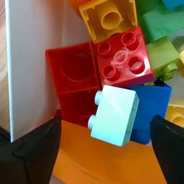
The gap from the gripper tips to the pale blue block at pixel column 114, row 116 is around 0.7 inches.
